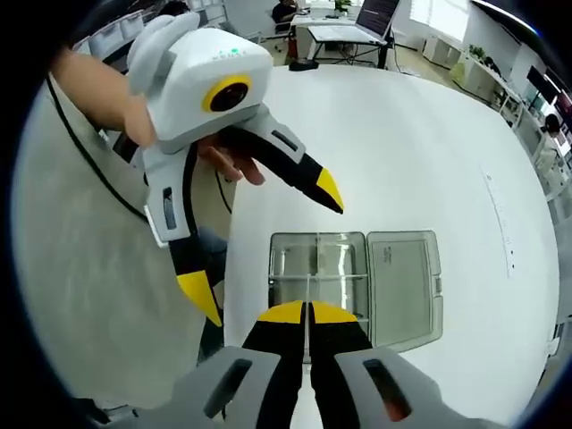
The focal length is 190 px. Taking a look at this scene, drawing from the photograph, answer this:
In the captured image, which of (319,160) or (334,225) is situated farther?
(319,160)

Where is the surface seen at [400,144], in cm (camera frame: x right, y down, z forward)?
(21.5, -15.4, 33.8)

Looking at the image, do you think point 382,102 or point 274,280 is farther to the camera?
point 382,102

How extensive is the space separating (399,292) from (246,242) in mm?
236

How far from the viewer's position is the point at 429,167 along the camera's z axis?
31.1 centimetres

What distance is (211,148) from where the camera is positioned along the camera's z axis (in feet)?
0.525

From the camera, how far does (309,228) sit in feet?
0.919

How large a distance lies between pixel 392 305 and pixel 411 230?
0.125m

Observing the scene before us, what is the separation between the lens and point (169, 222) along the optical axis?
0.099 metres

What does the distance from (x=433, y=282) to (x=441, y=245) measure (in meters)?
0.077

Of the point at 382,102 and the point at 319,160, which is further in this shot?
the point at 382,102

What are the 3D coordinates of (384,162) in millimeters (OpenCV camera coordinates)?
(161, -103, 320)

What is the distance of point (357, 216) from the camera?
0.926 ft

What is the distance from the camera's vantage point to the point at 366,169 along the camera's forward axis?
316 millimetres

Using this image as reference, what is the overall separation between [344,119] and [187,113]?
38.3cm

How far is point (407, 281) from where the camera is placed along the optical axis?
22.1 cm

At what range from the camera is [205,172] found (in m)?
1.312
